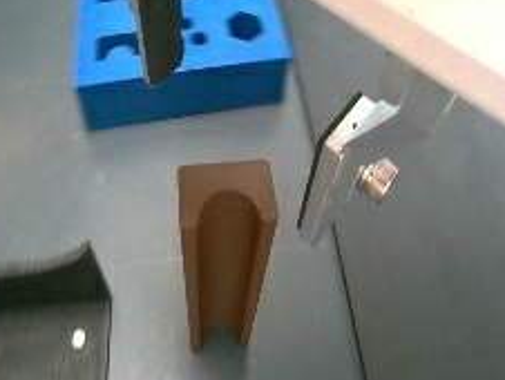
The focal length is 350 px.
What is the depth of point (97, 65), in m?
0.361
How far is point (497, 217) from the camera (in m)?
0.235
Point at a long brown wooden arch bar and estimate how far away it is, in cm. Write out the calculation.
Location: (229, 211)
Edge pixels: (185, 259), (269, 252)
Span in the image = √((269 − 185)² + (259 − 252)²) = 84 px
Actual span ≈ 4.5 cm
Depth = focal length × actual span ÷ span in the image = 350 × 4.5 ÷ 84 = 18.8 cm
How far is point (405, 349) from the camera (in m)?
0.256
